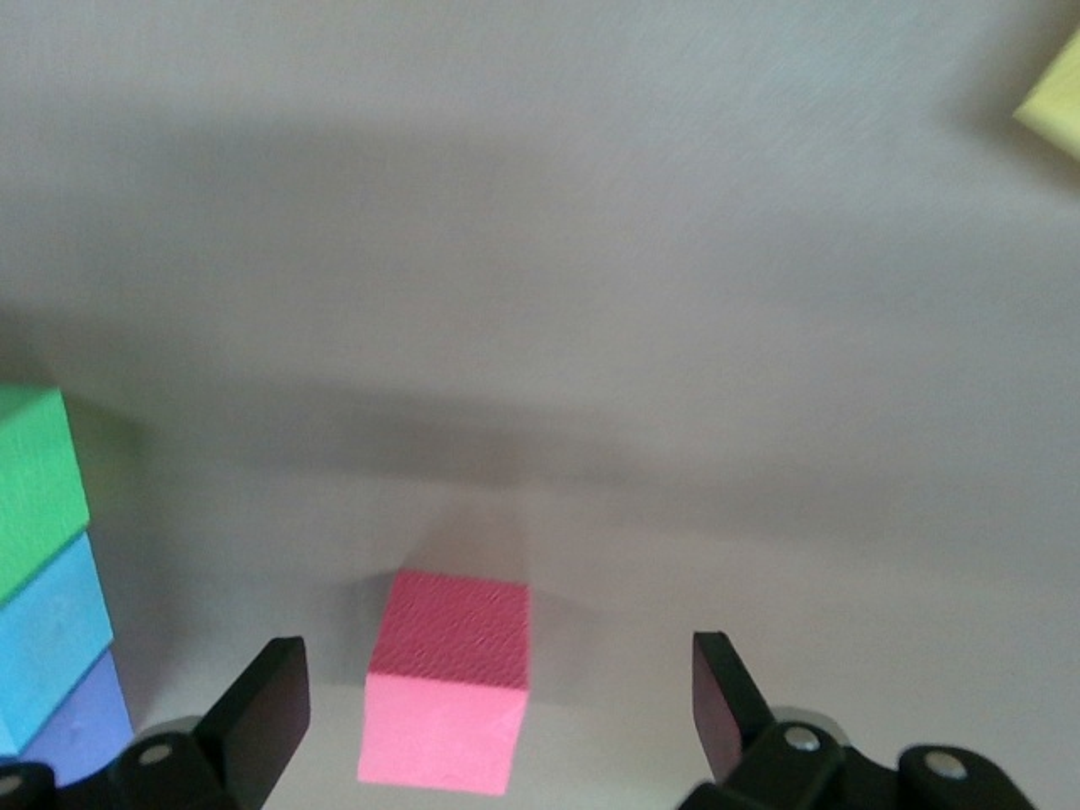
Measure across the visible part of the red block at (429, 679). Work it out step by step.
Actual size ≈ 5.7 cm
Edge pixels: (368, 673), (527, 690)
Apparent size = √((527 − 368)² + (690 − 673)²) = 160 px
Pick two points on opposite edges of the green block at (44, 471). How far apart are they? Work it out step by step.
Actual size ≈ 6.8 cm
Edge pixels: (44, 388), (44, 564)
Apparent size = 564 − 388 = 176 px
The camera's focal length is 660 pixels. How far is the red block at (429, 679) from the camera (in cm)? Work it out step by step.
Depth = focal length × actual size ÷ apparent size = 660 × 5.7 ÷ 160 = 23.5 cm
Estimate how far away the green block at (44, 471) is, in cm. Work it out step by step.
Depth = focal length × actual size ÷ apparent size = 660 × 6.8 ÷ 176 = 25.5 cm
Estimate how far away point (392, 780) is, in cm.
25.0
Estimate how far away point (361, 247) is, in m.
0.227
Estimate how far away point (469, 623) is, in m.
0.261
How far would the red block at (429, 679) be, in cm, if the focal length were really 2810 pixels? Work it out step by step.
Depth = focal length × actual size ÷ apparent size = 2810 × 5.7 ÷ 160 = 100.1 cm
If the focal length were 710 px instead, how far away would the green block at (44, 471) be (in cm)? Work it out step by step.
Depth = focal length × actual size ÷ apparent size = 710 × 6.8 ÷ 176 = 27.4 cm
